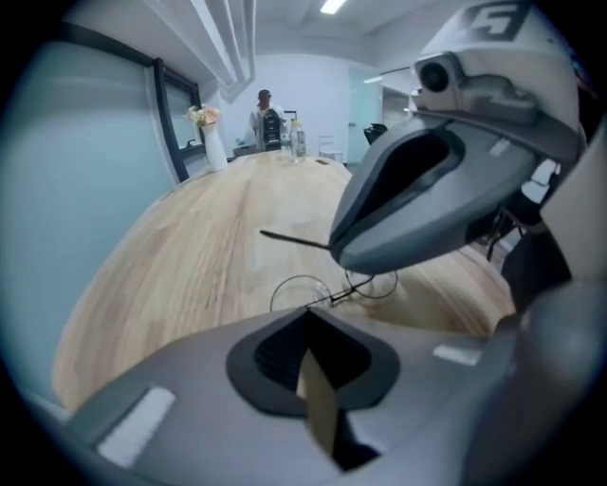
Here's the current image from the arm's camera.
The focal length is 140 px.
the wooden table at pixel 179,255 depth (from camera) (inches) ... 8.1
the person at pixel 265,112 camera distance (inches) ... 61.1
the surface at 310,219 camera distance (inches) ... 10.1
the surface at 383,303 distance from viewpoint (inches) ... 5.3
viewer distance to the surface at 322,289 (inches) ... 6.1
